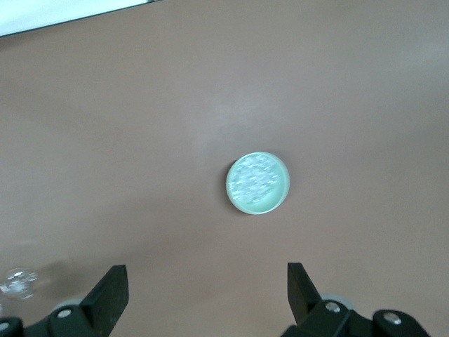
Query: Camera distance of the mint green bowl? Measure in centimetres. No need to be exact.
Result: 62 centimeters
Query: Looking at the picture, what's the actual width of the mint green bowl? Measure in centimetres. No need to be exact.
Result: 14 centimeters
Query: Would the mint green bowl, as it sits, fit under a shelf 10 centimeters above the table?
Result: yes
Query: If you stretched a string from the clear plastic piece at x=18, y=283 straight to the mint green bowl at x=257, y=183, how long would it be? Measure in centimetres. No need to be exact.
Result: 57 centimeters
